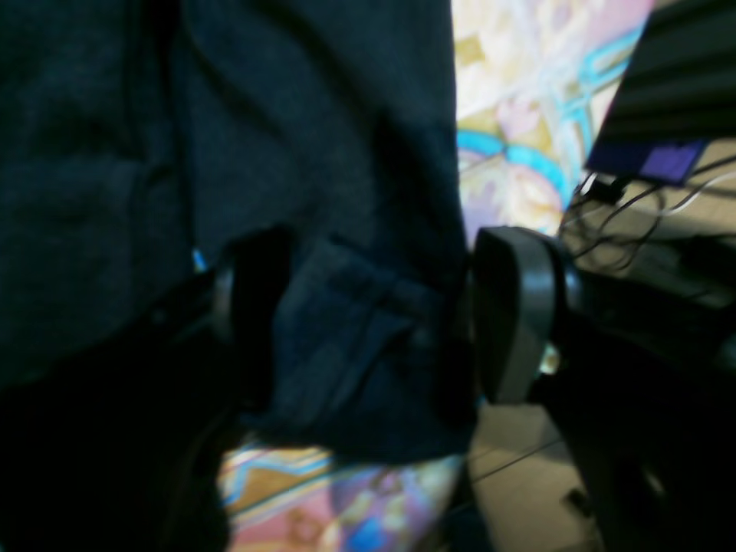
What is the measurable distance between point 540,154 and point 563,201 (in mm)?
16

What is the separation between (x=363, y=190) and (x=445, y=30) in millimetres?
45

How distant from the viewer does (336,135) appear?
110mm

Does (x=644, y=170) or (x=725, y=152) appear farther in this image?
(x=725, y=152)

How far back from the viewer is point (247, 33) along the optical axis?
10.4cm

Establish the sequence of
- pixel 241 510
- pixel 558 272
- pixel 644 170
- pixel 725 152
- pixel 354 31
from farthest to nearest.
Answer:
pixel 725 152 → pixel 644 170 → pixel 241 510 → pixel 354 31 → pixel 558 272

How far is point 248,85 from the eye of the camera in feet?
0.350

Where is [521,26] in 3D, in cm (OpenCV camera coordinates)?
(4.1, -6.6, 10.8)

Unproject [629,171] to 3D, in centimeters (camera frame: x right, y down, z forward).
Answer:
(19.7, -7.9, 30.1)

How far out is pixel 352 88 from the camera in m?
0.106

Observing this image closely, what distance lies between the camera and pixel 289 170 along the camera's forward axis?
4.44 inches

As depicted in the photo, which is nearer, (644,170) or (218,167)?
(218,167)

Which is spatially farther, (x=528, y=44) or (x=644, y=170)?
(x=644, y=170)

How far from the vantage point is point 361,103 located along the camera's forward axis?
0.107 metres

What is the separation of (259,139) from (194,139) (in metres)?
0.017

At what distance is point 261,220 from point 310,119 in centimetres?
3.0

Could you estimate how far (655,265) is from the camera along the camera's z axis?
94.4 centimetres

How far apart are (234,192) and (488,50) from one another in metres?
0.078

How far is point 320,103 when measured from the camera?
0.108 meters

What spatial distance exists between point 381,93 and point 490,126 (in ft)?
0.109

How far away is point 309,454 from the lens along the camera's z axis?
0.461 ft

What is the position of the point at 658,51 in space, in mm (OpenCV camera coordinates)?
(154, -119, 211)

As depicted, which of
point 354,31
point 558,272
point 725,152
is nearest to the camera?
point 558,272
